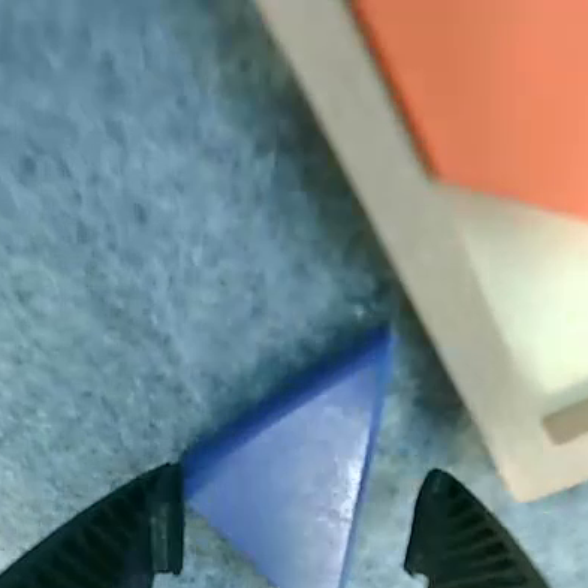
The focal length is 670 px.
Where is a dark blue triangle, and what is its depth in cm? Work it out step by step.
Position in the image: (307, 470)
Opposite edges: (192, 446), (365, 482)
Span in the image = √((365 - 192)² + (482 - 446)²) = 177 px
Physical span ≈ 3.1 cm
Depth = focal length · physical span / span in the image = 670 · 3.1 / 177 = 11.7 cm
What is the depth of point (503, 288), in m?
0.106
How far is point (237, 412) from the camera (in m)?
0.120
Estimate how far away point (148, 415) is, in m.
0.121
